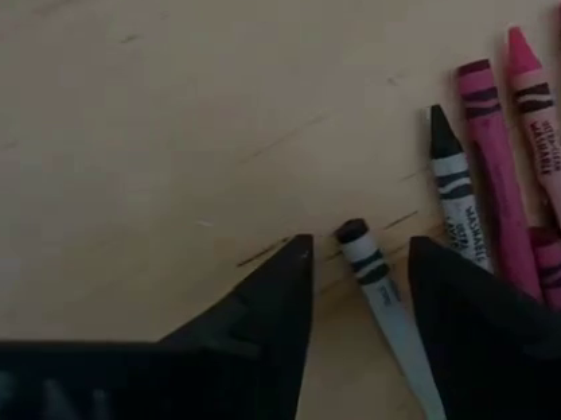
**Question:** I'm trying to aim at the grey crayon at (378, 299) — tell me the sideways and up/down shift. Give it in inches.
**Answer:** right: 0.1 and down: 0.4

